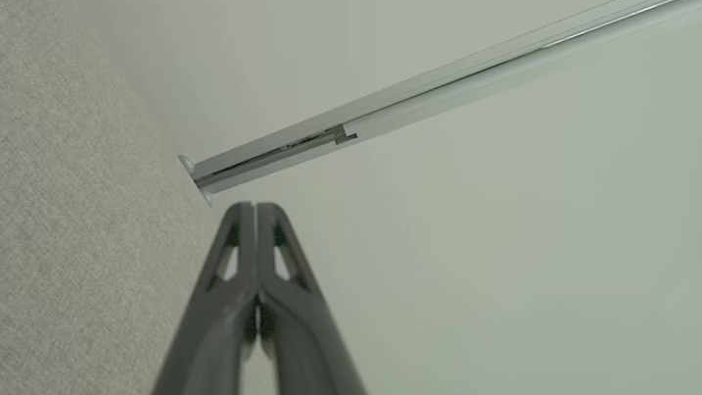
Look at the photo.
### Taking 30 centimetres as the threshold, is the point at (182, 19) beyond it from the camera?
yes

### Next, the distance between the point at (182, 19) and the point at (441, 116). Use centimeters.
41.1 centimetres

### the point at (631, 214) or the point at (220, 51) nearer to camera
the point at (220, 51)

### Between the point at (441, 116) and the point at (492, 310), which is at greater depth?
the point at (492, 310)

